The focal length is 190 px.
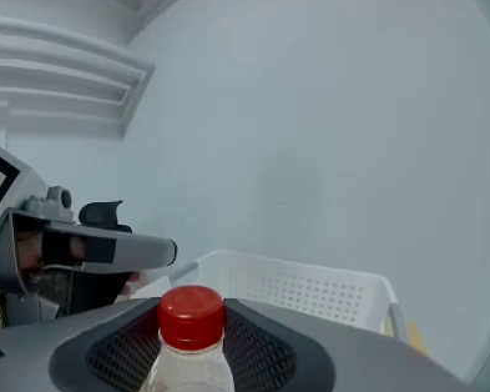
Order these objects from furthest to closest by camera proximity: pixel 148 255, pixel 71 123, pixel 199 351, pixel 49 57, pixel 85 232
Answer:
pixel 71 123
pixel 49 57
pixel 148 255
pixel 85 232
pixel 199 351

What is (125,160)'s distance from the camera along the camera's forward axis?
4.472 ft

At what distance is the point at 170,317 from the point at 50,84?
1729 mm

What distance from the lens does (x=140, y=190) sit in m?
1.31

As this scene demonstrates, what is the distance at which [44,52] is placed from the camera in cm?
55.2

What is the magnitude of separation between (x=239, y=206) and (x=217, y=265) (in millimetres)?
549

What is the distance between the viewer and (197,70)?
3.195 feet

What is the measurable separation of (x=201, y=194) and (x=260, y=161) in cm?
38.7

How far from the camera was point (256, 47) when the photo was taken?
82.1 cm

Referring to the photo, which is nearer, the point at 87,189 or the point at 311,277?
the point at 311,277

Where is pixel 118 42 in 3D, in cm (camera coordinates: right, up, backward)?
(-102.7, 141.5, -116.2)

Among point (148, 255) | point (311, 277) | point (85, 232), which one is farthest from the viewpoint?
point (311, 277)

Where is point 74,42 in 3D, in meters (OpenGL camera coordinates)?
(-0.862, 0.880, -0.597)

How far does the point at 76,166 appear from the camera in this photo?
1.03m

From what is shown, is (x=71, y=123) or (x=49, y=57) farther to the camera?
(x=71, y=123)

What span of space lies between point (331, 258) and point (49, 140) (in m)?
1.84

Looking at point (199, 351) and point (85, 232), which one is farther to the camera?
point (85, 232)

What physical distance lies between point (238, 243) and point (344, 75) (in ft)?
2.98

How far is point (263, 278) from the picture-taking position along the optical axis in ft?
1.30

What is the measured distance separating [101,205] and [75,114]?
82.1cm

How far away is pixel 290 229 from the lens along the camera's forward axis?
86.4 cm

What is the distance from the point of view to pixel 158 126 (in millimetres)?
1152

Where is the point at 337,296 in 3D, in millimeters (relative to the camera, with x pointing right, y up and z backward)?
(181, -183, -330)
